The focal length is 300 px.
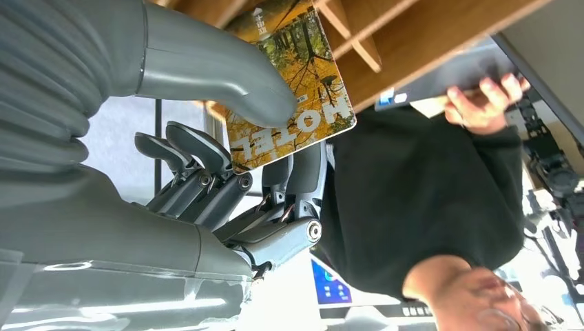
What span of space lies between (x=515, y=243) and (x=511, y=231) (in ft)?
0.088

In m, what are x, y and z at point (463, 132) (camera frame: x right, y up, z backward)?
(0.381, 0.081, -0.650)

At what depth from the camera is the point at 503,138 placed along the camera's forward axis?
63.3 cm

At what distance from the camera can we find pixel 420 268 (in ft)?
1.931

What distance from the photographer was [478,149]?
651 millimetres

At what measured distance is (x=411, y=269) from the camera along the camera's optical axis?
0.599 metres

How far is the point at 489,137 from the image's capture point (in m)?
0.637

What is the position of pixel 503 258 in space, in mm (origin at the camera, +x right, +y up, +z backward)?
(432, -181, -598)

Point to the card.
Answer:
(297, 76)

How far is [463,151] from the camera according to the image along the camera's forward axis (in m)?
0.635

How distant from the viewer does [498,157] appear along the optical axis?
2.074ft

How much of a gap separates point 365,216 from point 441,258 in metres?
0.166

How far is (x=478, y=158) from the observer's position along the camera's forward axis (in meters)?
0.632
